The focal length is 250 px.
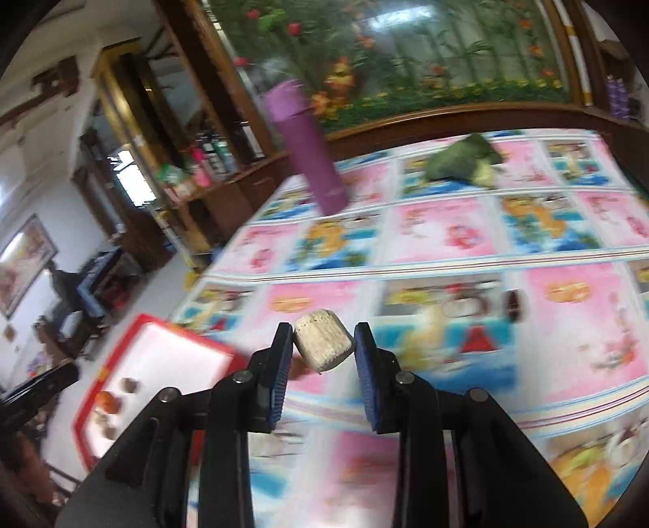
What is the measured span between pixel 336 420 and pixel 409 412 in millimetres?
123

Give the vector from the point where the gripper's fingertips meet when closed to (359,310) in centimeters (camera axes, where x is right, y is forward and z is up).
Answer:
(3.5, 10.6, -0.4)

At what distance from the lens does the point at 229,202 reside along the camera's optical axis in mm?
1522

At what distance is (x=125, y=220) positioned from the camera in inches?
109.88

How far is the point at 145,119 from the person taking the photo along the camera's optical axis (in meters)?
1.435

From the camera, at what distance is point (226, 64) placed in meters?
1.008

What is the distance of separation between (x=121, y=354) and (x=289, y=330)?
0.385 meters

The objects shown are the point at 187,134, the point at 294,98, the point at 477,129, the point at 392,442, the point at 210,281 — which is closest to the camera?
the point at 392,442

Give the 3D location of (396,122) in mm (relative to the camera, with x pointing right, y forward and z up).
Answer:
(354, 993, 680)

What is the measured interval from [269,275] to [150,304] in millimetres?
2891

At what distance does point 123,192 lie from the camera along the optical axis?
2.671m

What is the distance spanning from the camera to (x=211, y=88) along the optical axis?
119.6 cm

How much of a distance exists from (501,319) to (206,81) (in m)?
1.823

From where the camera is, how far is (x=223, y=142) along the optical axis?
4.893ft

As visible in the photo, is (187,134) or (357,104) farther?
(187,134)

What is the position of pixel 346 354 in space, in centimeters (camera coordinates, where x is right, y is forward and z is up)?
(1.2, 11.0, -4.0)

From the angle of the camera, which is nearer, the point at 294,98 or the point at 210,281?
the point at 294,98

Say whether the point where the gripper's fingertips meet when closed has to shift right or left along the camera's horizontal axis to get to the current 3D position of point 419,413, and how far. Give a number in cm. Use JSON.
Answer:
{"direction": "right", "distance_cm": 2.8}

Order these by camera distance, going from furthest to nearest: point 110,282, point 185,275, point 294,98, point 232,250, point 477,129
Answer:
1. point 110,282
2. point 185,275
3. point 477,129
4. point 232,250
5. point 294,98

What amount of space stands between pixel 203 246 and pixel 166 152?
3.090 feet

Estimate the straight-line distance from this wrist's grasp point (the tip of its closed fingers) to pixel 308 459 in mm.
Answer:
103

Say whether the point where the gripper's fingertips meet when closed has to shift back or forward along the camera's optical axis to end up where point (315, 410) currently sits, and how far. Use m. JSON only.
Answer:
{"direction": "forward", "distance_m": 0.044}

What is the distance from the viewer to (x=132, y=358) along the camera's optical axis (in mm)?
299

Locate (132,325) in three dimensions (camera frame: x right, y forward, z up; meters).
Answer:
(-0.318, 0.325, -0.097)

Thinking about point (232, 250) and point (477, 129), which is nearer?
point (232, 250)

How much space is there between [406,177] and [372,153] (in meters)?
0.130

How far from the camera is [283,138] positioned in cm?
34.5
